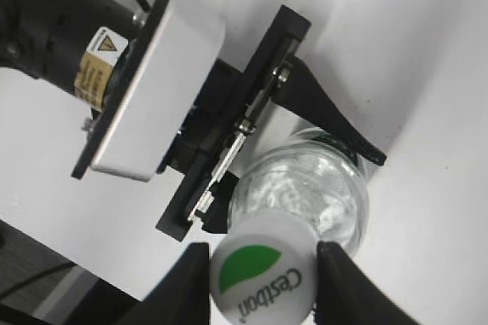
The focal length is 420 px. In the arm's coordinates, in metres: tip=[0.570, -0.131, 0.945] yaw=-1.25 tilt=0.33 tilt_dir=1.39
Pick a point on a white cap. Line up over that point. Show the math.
White cap: pixel (264, 279)
Going straight down, the gripper lands at: (265, 276)
Offset right in the picture ≈ 0.003 m
Offset up in the picture ≈ 0.005 m
Picture right, in the arm's axes = (cos(yaw), sin(yaw)) = (cos(-1.25), sin(-1.25)) = (0.315, -0.949)
Picture up, in the arm's axes = (-sin(yaw), cos(yaw)) = (0.949, 0.315)
Move = offset right × picture right + offset up × picture up = 0.003 × (0.315, -0.949) + 0.005 × (0.949, 0.315) = (0.006, -0.001) m
Target = tip + move = (0.570, -0.131) + (0.006, -0.001) = (0.576, -0.132) m
Length of the move = √(0.006² + (-0.001)²) = 0.006 m
Already lined up (within 0.02 m)? 0.006 < 0.02, so yes
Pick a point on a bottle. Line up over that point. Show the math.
Bottle: pixel (302, 195)
Going straight down, the gripper lands at: (265, 276)
Offset right in the picture ≈ 0.004 m
Offset up in the picture ≈ 0.015 m
Picture right, in the arm's axes = (cos(yaw), sin(yaw)) = (cos(-1.25), sin(-1.25)) = (0.315, -0.949)
Picture up, in the arm's axes = (-sin(yaw), cos(yaw)) = (0.949, 0.315)
Move = offset right × picture right + offset up × picture up = 0.004 × (0.315, -0.949) + 0.015 × (0.949, 0.315) = (0.015, 0.001) m
Target = tip + move = (0.570, -0.131) + (0.015, 0.001) = (0.585, -0.130) m
Length of the move = √(0.015² + 0.001²) = 0.015 m
Already lined up (within 0.02 m)? 0.015 < 0.02, so yes
